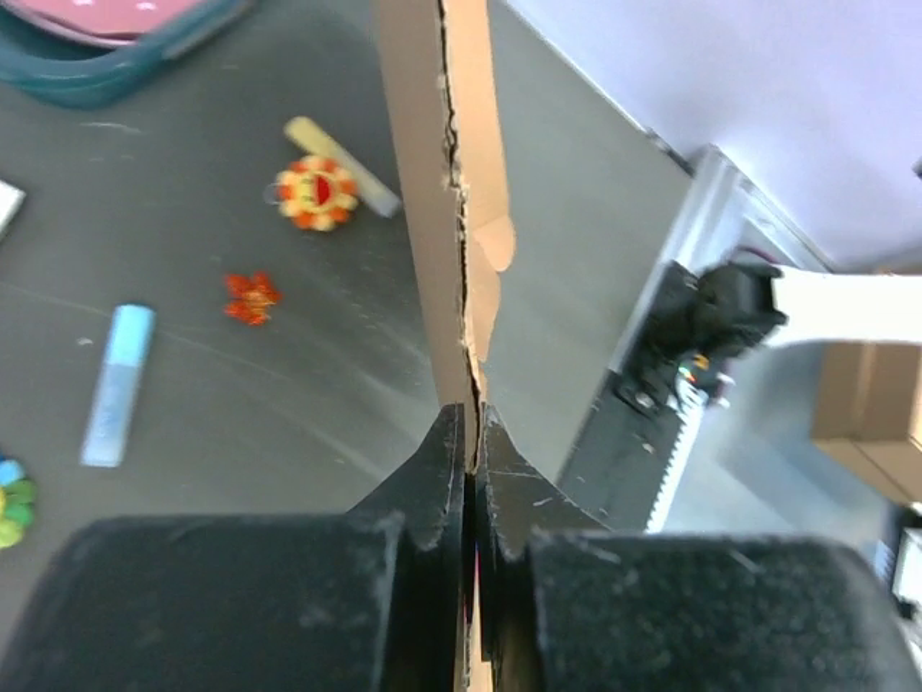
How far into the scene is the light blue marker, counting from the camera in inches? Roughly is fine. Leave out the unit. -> 17
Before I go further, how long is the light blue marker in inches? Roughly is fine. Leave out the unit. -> 5
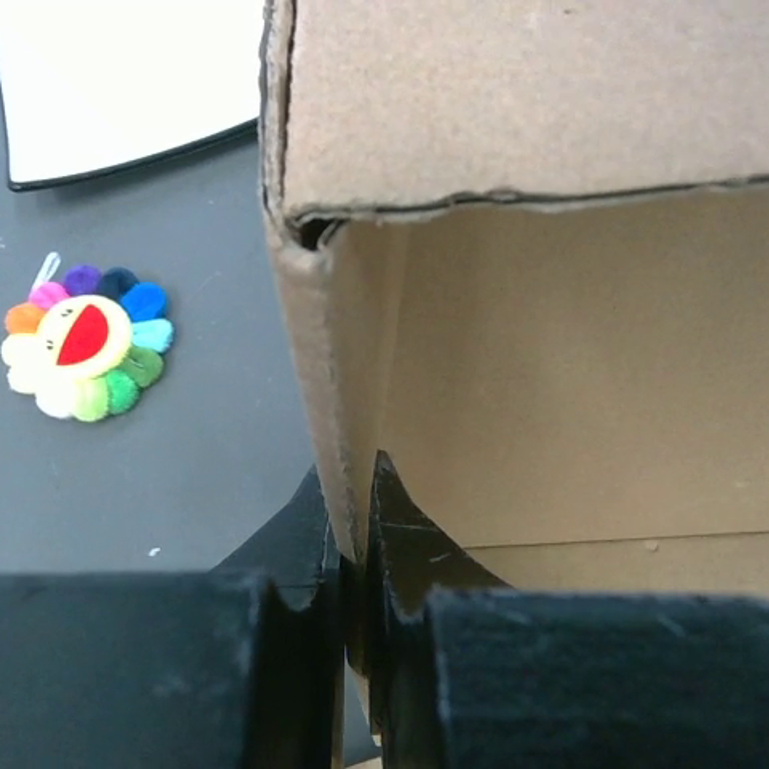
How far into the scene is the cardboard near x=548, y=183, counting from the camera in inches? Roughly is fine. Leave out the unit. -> 2
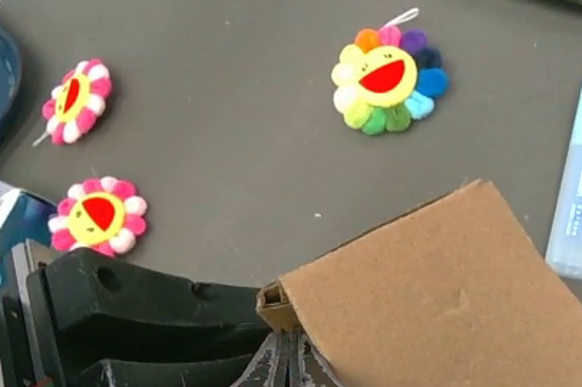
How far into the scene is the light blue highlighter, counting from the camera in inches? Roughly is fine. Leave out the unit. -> 11
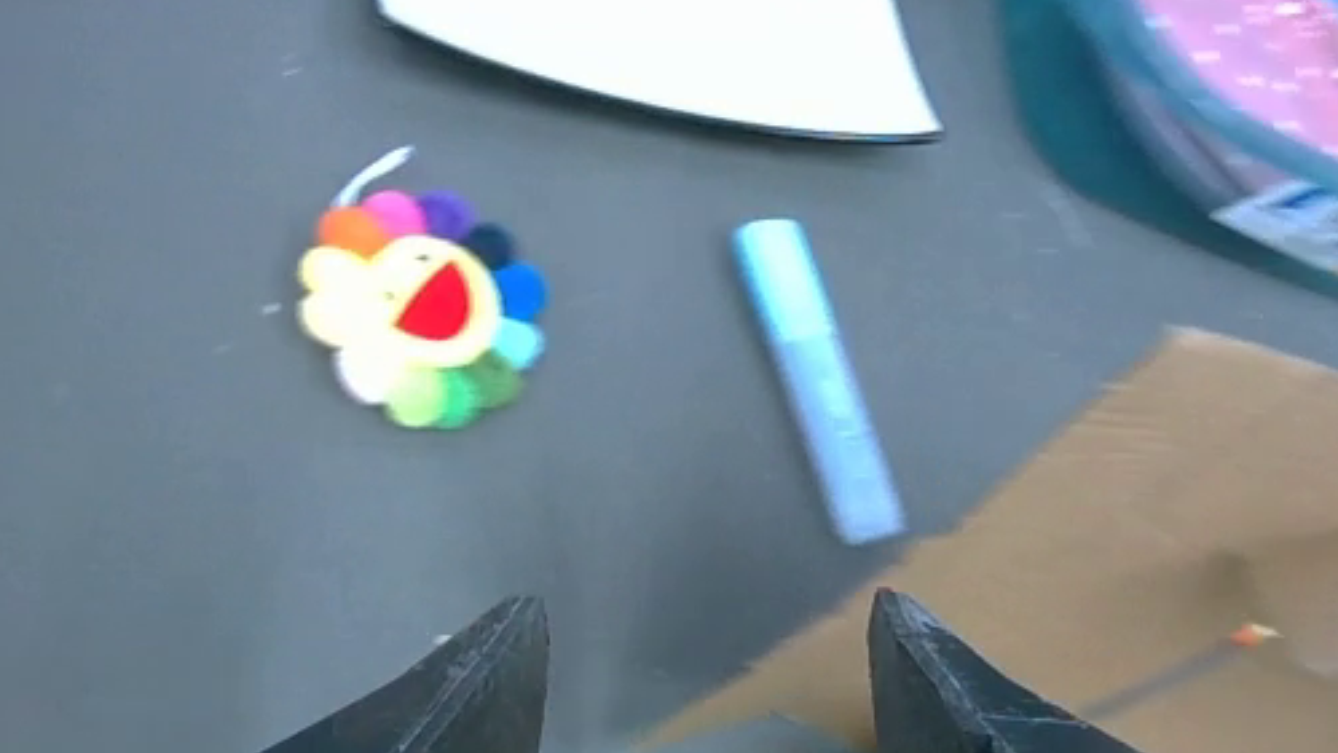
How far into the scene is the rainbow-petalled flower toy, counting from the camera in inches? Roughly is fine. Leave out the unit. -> 12
